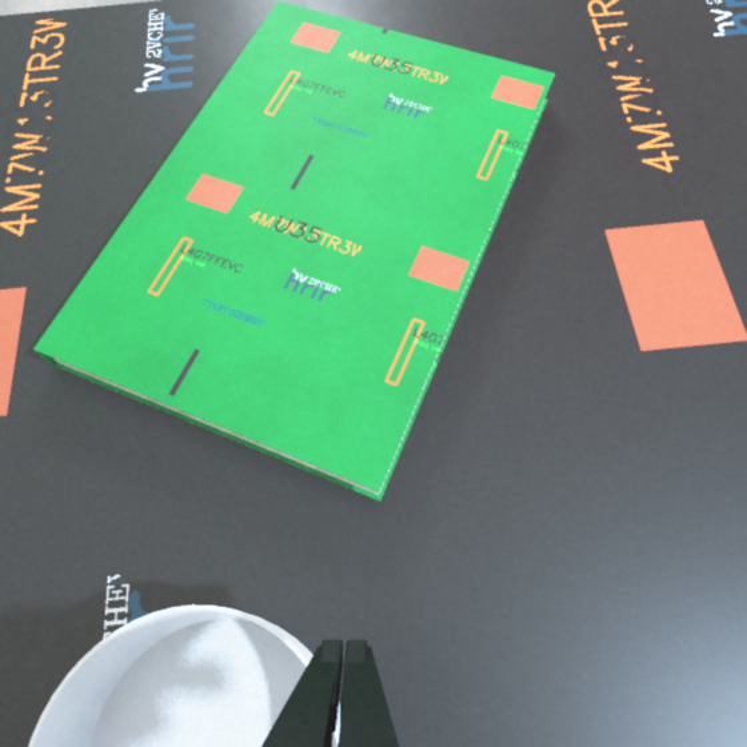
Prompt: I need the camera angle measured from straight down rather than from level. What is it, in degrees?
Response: 24°.

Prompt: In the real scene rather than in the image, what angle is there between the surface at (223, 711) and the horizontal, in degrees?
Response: 0°.

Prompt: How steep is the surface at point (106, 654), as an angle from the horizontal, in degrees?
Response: 88°.

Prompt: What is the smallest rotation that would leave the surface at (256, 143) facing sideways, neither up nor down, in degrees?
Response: 90°.

